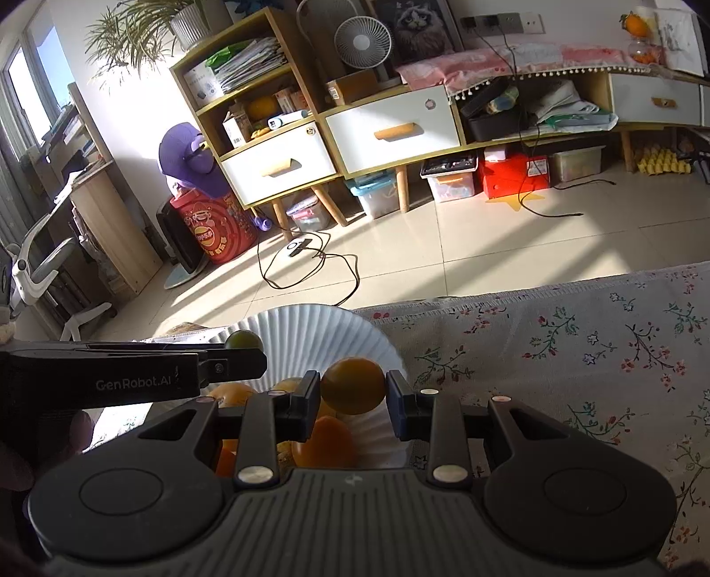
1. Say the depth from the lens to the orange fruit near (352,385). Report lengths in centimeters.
Around 13.2cm
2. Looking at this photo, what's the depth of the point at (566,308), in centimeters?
Around 20.6cm
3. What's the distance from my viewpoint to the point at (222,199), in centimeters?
Around 119.4cm
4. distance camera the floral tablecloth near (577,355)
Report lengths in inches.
Around 7.0in
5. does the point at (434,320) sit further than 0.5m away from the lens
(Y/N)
N
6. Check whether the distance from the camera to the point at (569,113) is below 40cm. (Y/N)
N
